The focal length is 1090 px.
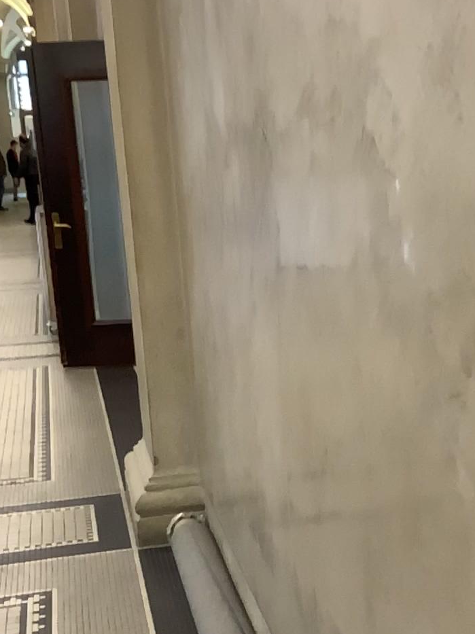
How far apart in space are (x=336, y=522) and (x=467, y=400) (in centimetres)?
78

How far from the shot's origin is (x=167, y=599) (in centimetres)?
370

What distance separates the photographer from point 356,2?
161cm

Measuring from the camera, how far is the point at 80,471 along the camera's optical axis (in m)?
5.00

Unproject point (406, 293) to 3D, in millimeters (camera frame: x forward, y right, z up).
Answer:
(1486, 232, 33)

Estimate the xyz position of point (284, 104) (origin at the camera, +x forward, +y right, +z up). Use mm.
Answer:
(2139, 93, 407)

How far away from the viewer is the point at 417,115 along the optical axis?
4.52ft

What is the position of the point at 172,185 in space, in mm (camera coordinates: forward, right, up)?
(3816, -219, 445)

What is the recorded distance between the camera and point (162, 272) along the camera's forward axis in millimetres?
4291

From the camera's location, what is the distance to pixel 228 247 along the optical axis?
2.97m

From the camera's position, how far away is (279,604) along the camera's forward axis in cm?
263

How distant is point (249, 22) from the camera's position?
7.89 ft

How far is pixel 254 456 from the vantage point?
2.79 m
